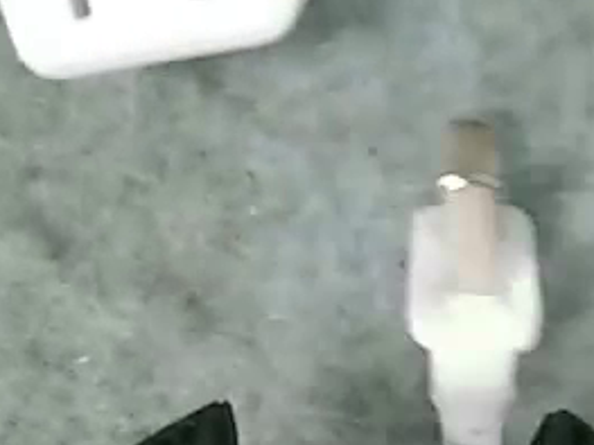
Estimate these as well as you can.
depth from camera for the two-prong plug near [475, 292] About 11.3 centimeters
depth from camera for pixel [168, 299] About 13.7 centimeters
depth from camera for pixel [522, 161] About 12.4 centimeters
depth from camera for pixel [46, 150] About 13.0 centimeters
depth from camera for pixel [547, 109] About 12.0 centimeters
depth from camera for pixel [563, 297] About 13.1 centimeters
